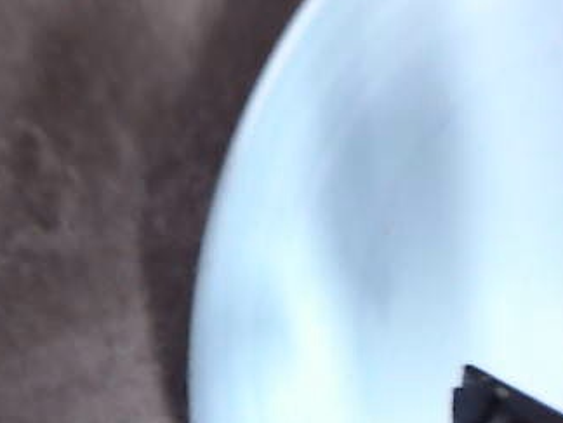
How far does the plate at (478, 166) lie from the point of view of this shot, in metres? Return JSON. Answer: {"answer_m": 0.172}
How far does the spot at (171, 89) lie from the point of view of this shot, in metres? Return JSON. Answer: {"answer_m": 0.150}
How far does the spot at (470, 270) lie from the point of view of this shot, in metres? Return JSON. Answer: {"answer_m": 0.172}
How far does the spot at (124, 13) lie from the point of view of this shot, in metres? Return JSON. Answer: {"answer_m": 0.147}
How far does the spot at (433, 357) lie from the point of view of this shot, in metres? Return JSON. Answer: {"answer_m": 0.170}
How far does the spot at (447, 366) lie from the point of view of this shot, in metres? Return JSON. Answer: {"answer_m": 0.171}
